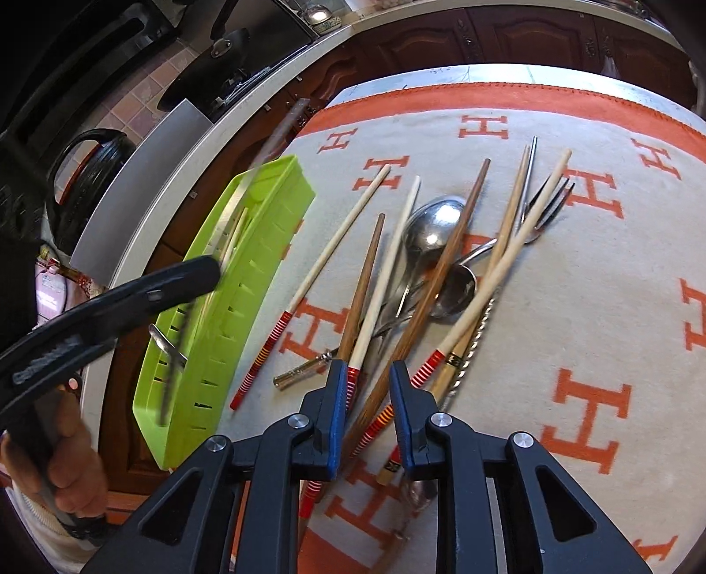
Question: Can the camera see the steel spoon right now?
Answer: yep

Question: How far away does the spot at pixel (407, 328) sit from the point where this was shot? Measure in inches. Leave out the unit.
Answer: 6

